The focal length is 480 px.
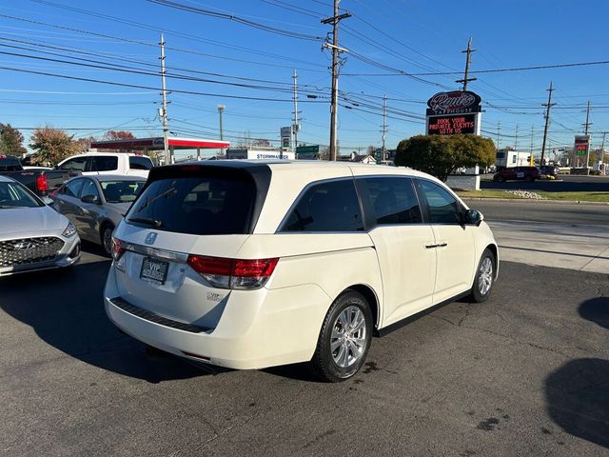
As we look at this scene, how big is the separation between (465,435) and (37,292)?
5623 mm

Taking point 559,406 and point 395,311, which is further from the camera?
point 395,311

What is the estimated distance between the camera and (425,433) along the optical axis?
3.11m

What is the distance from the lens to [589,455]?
288 cm

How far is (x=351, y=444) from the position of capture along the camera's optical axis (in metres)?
2.99

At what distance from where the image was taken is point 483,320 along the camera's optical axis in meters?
5.32

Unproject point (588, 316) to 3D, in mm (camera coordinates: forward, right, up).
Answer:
(5477, 3271, -1014)

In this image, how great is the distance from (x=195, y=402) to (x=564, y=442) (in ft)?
8.20

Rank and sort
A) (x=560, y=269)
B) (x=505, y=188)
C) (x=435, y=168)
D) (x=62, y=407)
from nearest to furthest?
1. (x=62, y=407)
2. (x=560, y=269)
3. (x=435, y=168)
4. (x=505, y=188)

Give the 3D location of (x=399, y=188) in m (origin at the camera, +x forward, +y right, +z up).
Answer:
(4.57, 0.91, 0.39)

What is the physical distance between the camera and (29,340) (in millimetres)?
4668

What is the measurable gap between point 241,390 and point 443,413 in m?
1.51

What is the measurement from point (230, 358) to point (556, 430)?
221 centimetres

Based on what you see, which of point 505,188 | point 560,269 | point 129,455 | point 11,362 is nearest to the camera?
point 129,455

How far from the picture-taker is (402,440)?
303 cm

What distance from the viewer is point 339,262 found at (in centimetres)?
357

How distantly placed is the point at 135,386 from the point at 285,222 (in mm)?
1789

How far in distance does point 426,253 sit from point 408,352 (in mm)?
948

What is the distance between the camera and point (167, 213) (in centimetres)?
370

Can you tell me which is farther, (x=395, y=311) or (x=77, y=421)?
(x=395, y=311)

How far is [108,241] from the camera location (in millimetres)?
8609

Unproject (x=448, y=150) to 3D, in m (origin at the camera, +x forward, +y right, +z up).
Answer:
(29.50, 8.94, 4.81)

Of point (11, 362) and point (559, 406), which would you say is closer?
point (559, 406)
